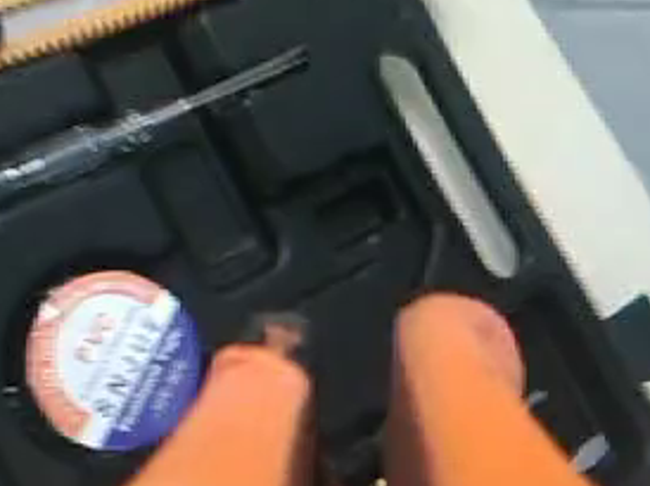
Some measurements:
Which object lies further away from the lens, pixel (209, 72) or pixel (513, 427)? Tell me briefly. From the camera's viewpoint, the farther of pixel (209, 72) and pixel (513, 427) is pixel (209, 72).
Which object lies further away from the lens, pixel (319, 62) or pixel (193, 470)? Tell me briefly. From the camera's viewpoint, the farther of pixel (319, 62) and pixel (193, 470) is pixel (319, 62).
Which object lies further away from the lens, pixel (425, 295) or pixel (39, 427)? Tell me briefly. From the camera's viewpoint, the farther of pixel (425, 295) and pixel (39, 427) is pixel (425, 295).
At what distance from the camera does pixel (537, 458) appear? Tell me briefly. In camera coordinates, pixel (537, 458) has a depth of 9.0 cm.
For the log: distance between pixel (193, 470) and pixel (209, 72)? Tell me briefly. A straight line from pixel (193, 470) to pixel (209, 72) would be 34.6 cm long.
